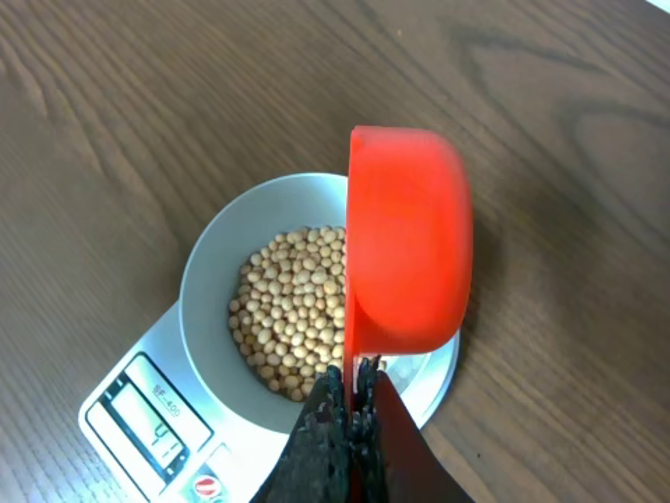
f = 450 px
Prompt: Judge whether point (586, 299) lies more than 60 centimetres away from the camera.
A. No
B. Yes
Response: A. No

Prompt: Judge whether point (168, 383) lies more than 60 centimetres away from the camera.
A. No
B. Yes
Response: A. No

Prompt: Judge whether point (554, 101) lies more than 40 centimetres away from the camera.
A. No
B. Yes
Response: A. No

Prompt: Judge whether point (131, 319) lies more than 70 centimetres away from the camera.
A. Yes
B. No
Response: B. No

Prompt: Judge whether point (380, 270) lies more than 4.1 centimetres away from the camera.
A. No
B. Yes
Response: B. Yes

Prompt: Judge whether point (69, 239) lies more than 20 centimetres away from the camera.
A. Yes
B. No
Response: A. Yes

